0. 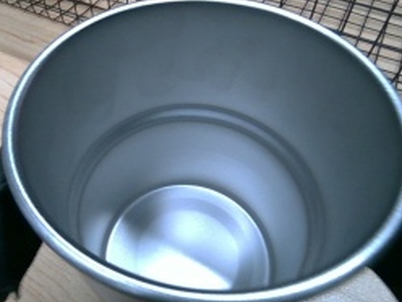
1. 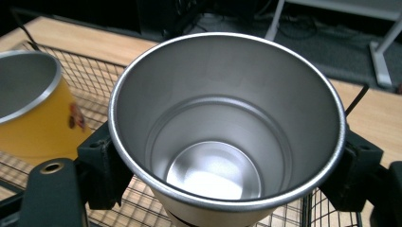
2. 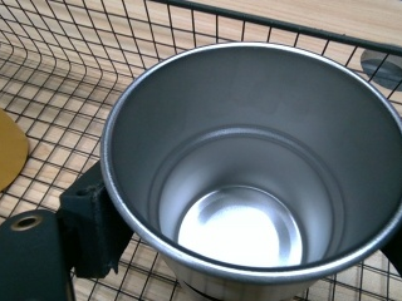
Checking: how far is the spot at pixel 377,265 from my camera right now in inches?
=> 5.4 inches
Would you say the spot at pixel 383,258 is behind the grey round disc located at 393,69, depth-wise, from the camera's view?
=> No
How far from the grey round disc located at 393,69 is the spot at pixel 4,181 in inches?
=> 10.8 inches
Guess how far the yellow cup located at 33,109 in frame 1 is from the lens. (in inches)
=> 5.7 inches
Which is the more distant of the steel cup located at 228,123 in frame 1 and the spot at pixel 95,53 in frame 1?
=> The spot at pixel 95,53 in frame 1
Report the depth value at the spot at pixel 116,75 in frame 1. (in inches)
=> 13.2 inches
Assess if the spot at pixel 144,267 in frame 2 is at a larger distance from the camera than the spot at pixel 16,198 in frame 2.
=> No
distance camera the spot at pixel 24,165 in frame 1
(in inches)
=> 9.2 inches
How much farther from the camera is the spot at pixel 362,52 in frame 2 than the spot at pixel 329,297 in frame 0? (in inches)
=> 2.8 inches
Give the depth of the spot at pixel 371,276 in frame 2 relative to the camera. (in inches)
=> 5.3 inches
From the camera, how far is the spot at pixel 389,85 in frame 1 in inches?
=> 47.9 inches
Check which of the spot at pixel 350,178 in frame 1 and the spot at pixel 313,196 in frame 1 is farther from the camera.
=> The spot at pixel 313,196 in frame 1
